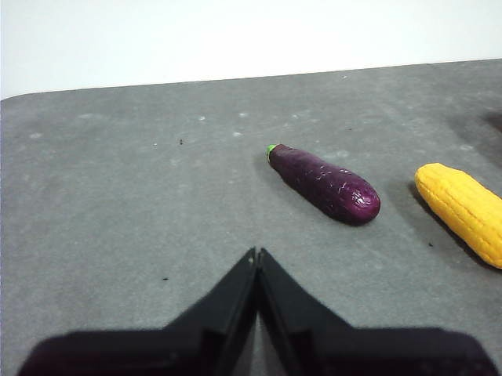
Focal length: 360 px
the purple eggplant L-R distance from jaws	right: 2.5 inches
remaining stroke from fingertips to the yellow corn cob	5.8 inches
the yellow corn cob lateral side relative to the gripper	right
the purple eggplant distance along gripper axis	7.5 inches
